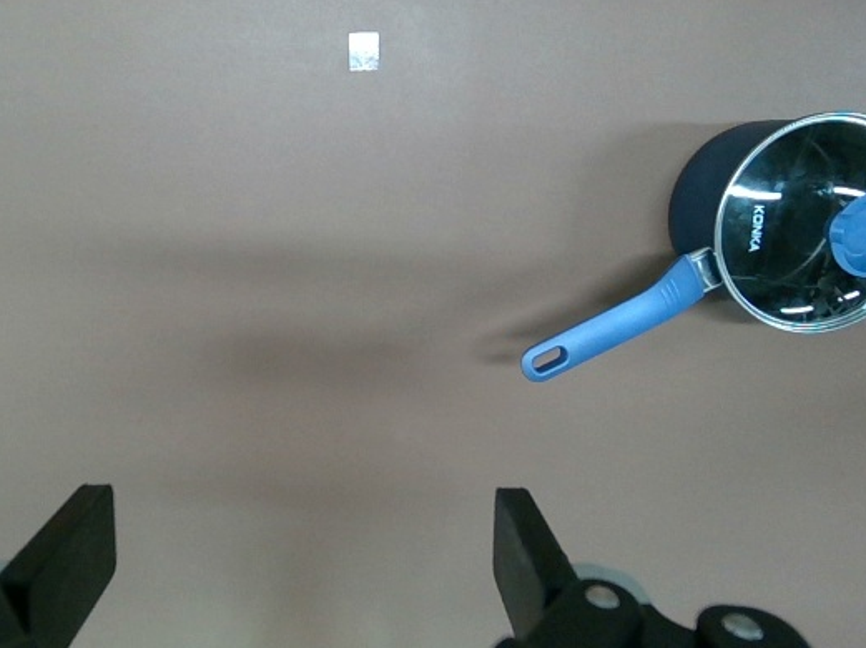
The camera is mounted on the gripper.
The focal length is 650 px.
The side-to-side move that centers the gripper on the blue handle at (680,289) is 26.9cm to the right.
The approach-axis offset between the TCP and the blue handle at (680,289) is 33.8cm.
